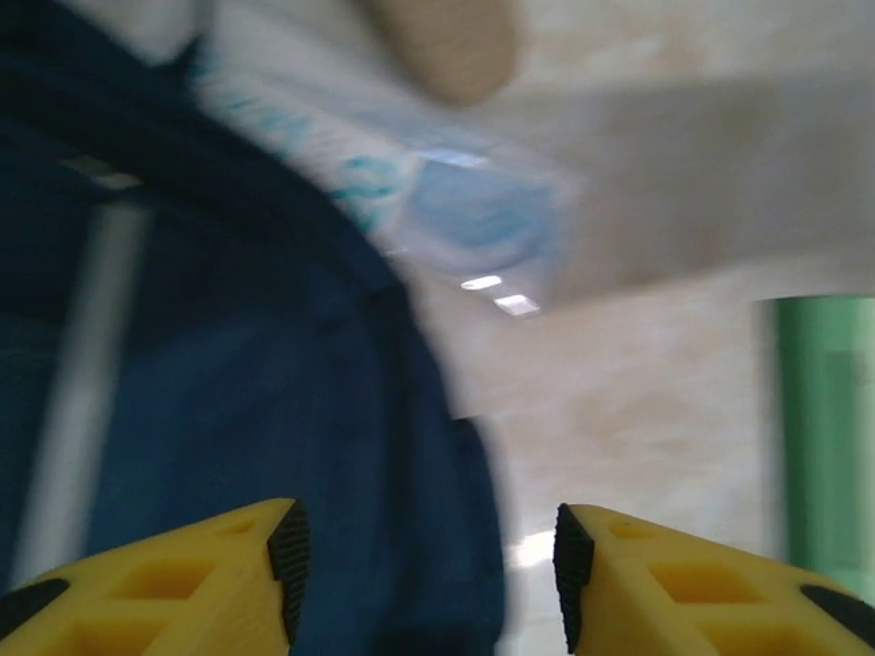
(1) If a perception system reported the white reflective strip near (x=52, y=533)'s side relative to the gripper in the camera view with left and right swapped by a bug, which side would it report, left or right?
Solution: right
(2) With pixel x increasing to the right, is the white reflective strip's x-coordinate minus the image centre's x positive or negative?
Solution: negative
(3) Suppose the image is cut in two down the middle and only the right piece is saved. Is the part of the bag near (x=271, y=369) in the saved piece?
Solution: no
